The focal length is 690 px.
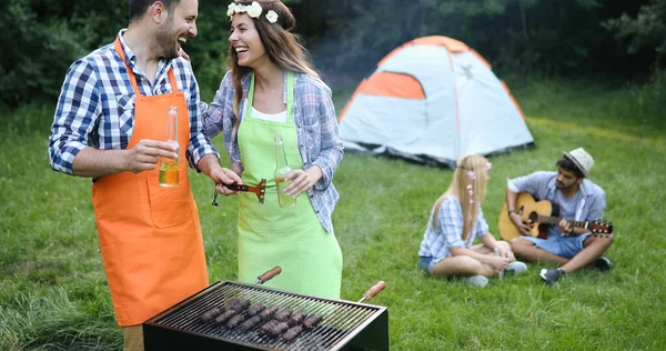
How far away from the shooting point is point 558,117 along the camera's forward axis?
11297mm

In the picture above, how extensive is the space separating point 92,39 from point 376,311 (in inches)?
361

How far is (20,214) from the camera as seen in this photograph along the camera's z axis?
5992 mm

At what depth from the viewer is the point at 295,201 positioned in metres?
3.00

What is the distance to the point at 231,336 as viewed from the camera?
96.3 inches

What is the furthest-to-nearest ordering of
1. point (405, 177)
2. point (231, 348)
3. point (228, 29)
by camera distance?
point (228, 29) → point (405, 177) → point (231, 348)

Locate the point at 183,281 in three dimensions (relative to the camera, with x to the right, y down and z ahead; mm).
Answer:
(-625, 444, 2873)

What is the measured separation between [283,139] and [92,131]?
79 centimetres

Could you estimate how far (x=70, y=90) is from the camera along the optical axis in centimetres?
257

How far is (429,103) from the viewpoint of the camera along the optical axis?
859cm

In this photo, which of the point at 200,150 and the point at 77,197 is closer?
the point at 200,150

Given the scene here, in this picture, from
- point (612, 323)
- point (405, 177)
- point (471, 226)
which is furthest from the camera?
point (405, 177)

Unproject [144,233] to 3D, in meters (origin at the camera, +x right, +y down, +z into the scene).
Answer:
(-0.74, 0.23, 2.71)

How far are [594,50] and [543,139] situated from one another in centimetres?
622

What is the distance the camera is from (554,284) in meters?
4.95

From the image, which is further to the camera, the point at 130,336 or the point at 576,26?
the point at 576,26

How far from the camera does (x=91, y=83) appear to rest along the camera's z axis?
102 inches

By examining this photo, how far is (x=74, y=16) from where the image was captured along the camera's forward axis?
11.2 m

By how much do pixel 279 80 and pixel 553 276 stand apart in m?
2.95

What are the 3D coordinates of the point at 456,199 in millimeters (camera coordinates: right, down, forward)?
(915, 176, 5078)

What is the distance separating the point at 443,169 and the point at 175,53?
566cm

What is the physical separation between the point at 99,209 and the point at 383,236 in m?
3.58

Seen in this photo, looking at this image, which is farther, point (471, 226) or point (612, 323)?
point (471, 226)
